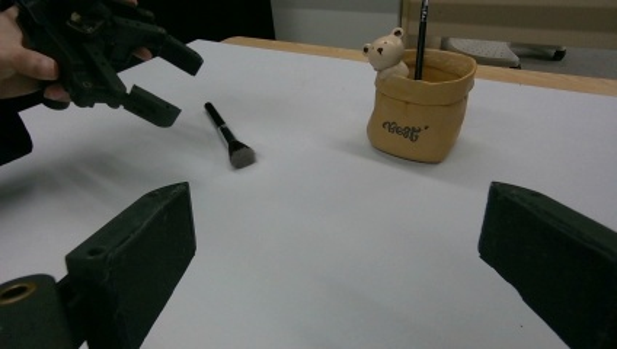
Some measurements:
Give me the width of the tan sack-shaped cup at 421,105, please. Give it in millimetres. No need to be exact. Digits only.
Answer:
72
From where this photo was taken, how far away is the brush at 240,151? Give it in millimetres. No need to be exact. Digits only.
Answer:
298
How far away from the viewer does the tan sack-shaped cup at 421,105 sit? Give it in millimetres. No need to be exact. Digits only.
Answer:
244
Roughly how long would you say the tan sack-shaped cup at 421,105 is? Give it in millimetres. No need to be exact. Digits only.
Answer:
101
